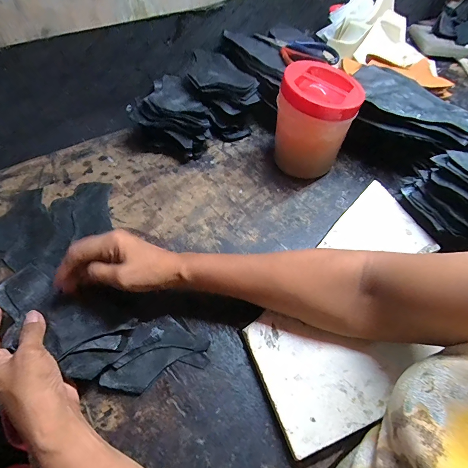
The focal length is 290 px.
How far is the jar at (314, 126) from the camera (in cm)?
47.8
